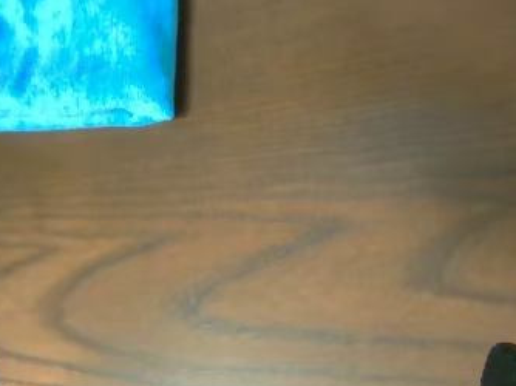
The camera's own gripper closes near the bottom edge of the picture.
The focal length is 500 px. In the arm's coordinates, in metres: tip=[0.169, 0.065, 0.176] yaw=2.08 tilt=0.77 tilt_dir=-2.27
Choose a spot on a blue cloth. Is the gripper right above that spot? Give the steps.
Blue cloth: pixel (73, 34)
Spot straight below the gripper: (348, 359)
Offset right in the image ≈ -0.165 m
Offset up in the image ≈ 0.207 m
Image right, in the arm's axes = (cos(yaw), sin(yaw)) = (cos(2.08), sin(2.08)) = (-0.487, 0.873)
Image up, in the arm's axes = (-sin(yaw), cos(yaw)) = (-0.873, -0.487)
Move = offset right * image right + offset up * image up = -0.165 * (-0.487, 0.873) + 0.207 * (-0.873, -0.487) = (-0.100, -0.245) m
Target = tip + move = (0.169, 0.065) + (-0.100, -0.245) = (0.069, -0.180) m
Distance to move = sqrt((-0.100)^2 + (-0.245)^2) = 0.265 m
Lined up (within 0.02 m)? 0.265 >= 0.02, so no
